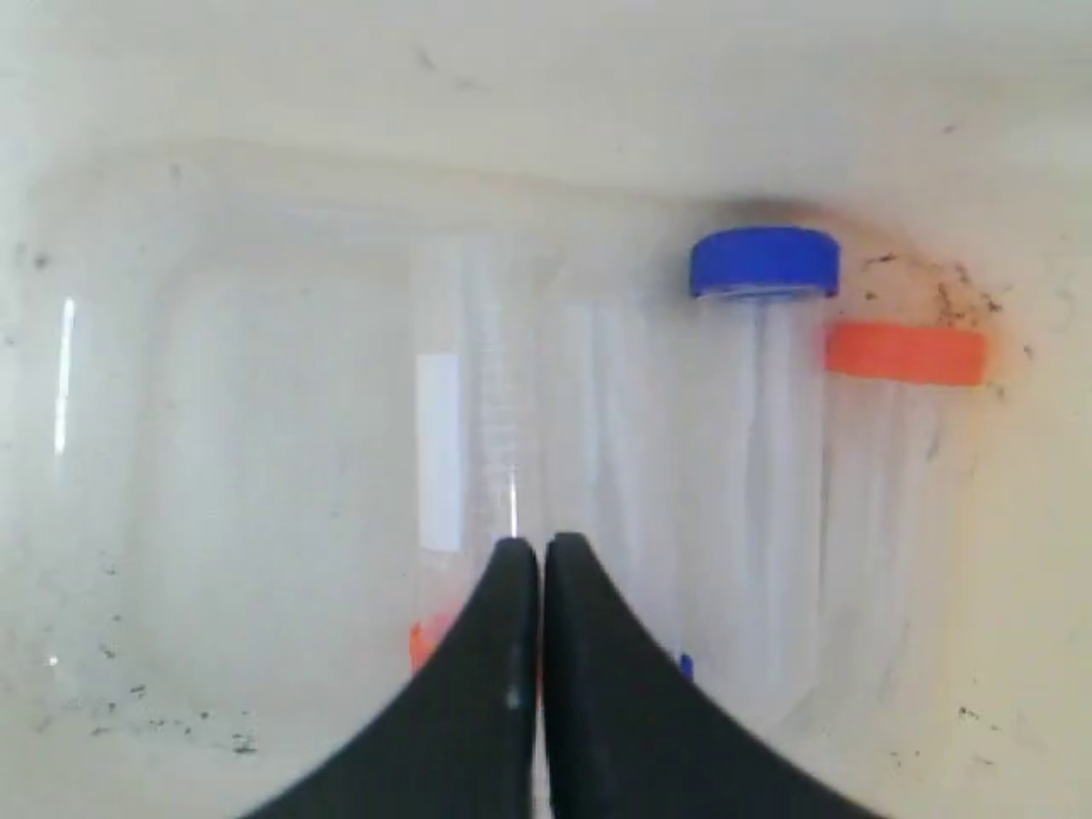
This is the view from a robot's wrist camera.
1. Estimate the distance between the camera and the orange-red cap near 946,357. (Unit: centimetres) Number only.
19.5
2. gripper aperture needed for the orange-red cap near 946,357 (centimetres)? Number only.
1.3
